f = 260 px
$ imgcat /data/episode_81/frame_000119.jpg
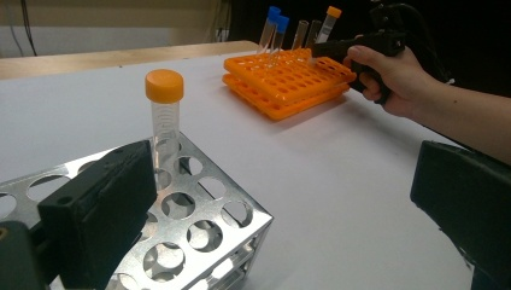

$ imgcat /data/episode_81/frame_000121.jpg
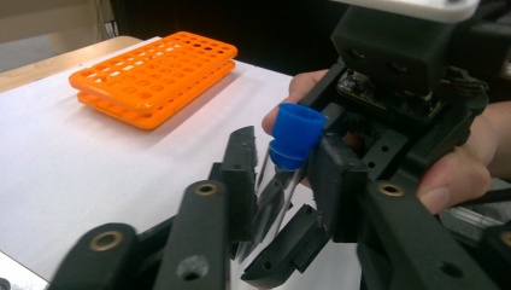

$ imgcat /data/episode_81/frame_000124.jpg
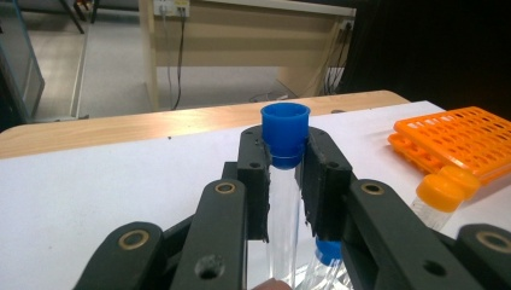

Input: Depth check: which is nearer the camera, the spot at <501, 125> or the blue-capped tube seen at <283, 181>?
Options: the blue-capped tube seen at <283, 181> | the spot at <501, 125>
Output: the blue-capped tube seen at <283, 181>
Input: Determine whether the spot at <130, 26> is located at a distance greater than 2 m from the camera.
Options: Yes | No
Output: Yes
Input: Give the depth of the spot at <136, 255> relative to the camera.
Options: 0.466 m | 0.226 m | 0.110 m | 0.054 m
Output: 0.054 m
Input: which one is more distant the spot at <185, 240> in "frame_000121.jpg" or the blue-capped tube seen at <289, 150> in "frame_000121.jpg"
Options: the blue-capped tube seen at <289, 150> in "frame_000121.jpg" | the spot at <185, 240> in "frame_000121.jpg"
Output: the blue-capped tube seen at <289, 150> in "frame_000121.jpg"
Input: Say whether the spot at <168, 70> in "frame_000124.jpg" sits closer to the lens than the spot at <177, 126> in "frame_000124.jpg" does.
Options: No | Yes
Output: No
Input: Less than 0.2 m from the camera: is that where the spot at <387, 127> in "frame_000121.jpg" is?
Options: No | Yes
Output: Yes
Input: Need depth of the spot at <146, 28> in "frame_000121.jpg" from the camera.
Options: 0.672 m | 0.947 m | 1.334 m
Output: 1.334 m
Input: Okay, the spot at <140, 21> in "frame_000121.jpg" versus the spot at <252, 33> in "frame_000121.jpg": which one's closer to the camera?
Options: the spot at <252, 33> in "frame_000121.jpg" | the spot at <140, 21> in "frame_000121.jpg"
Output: the spot at <252, 33> in "frame_000121.jpg"
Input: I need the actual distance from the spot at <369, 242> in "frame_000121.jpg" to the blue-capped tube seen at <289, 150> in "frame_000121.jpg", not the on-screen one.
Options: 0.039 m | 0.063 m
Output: 0.039 m
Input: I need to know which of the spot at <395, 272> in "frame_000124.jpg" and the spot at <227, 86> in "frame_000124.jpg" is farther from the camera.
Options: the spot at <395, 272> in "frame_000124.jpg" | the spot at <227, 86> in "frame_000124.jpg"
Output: the spot at <227, 86> in "frame_000124.jpg"
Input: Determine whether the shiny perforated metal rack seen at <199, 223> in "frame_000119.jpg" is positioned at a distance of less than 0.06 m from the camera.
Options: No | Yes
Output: No
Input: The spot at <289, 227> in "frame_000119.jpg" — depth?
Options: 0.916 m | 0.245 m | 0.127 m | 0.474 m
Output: 0.245 m
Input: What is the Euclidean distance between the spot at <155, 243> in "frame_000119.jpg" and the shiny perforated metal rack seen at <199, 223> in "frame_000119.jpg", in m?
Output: 0.026 m
